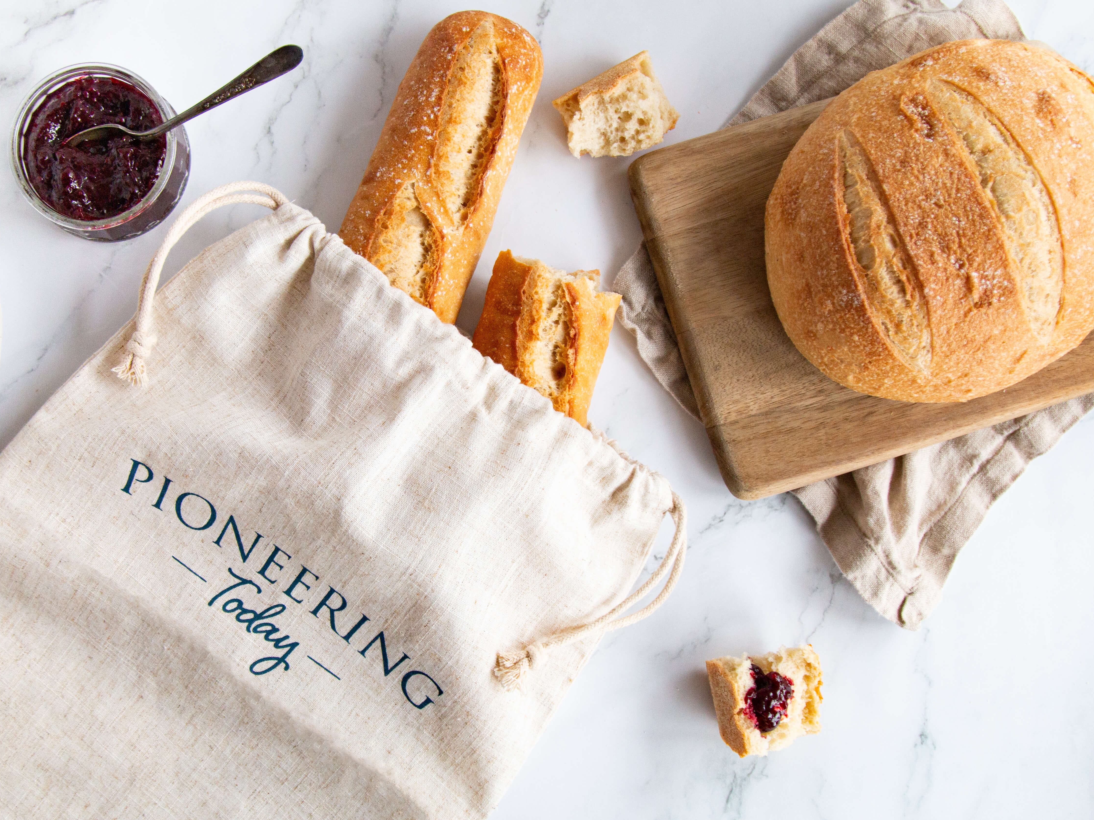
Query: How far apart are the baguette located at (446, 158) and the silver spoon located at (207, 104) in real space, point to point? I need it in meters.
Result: 0.117m
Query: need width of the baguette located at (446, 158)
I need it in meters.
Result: 0.065m
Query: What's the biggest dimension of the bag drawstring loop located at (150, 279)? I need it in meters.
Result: 0.109m
